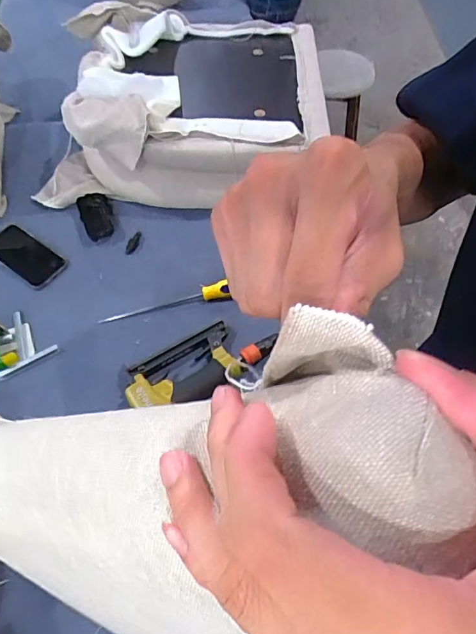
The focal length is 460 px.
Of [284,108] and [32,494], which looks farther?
[284,108]

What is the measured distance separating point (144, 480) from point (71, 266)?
2.401ft

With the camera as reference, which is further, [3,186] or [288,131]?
[3,186]

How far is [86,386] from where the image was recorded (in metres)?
0.745

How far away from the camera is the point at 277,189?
0.584ft

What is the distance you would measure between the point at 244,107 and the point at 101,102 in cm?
31.3

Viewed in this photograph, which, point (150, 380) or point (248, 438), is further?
point (150, 380)

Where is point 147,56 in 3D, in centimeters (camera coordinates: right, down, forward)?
(-17.9, -51.0, 91.6)

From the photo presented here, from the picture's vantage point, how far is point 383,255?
7.71 inches

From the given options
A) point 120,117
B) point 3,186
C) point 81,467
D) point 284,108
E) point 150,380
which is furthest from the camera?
point 284,108

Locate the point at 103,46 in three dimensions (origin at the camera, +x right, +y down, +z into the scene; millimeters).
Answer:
(-281, -559, 966)

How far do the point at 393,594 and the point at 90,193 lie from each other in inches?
36.52

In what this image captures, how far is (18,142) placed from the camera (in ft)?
3.454

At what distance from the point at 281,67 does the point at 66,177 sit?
498mm

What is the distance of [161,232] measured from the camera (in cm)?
87.8

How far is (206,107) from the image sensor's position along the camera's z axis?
939 mm

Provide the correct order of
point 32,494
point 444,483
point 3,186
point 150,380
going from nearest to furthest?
point 444,483, point 32,494, point 150,380, point 3,186

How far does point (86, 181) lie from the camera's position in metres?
0.928

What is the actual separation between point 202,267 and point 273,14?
35.99 inches

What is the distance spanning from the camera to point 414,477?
0.397 ft

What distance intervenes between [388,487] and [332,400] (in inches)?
1.23

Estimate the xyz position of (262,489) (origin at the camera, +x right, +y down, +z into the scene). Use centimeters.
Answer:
(0.6, 4.3, 11.5)

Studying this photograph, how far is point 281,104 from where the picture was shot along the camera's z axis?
3.376ft
